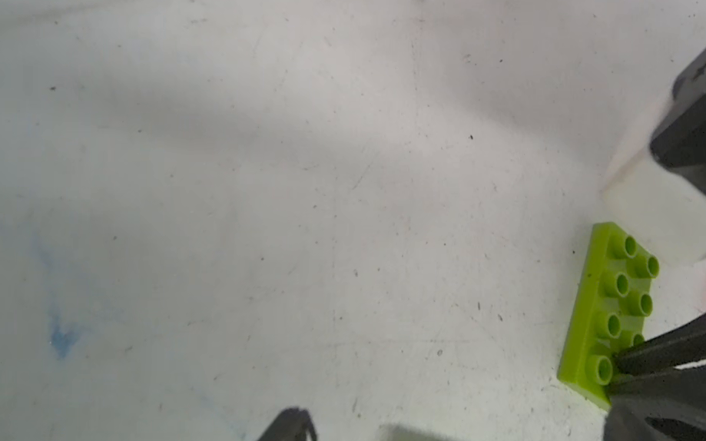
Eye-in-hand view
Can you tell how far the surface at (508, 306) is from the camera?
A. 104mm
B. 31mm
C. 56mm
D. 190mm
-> D. 190mm
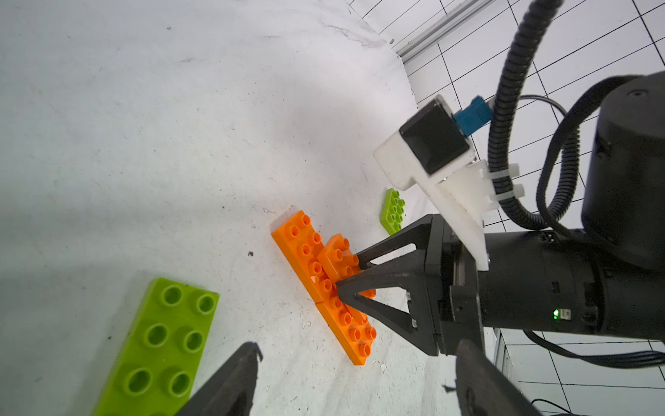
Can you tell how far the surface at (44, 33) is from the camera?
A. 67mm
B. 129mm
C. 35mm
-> B. 129mm
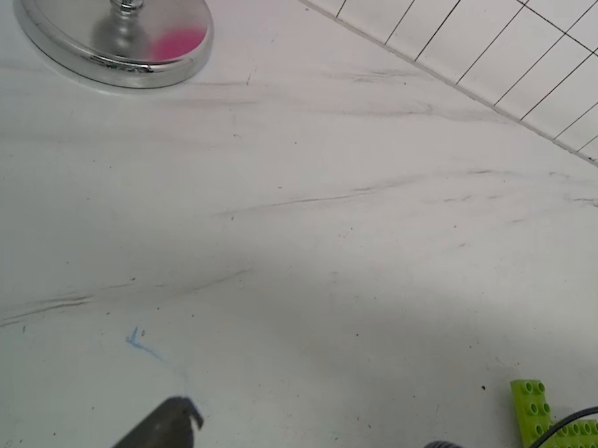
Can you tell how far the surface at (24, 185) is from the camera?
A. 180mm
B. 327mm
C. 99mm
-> B. 327mm
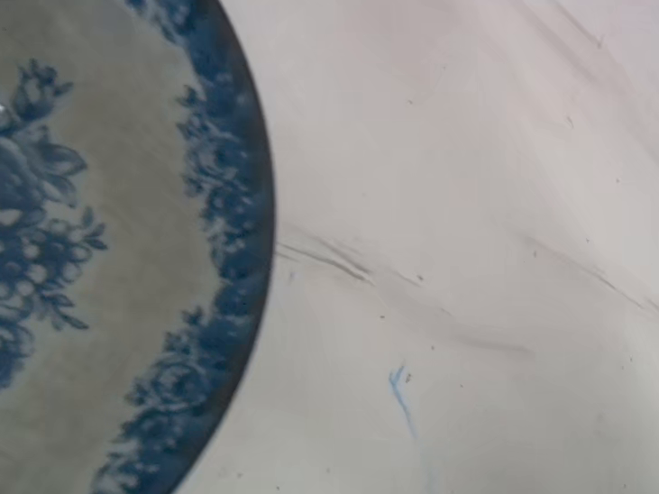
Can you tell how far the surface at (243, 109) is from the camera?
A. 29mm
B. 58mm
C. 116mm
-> C. 116mm
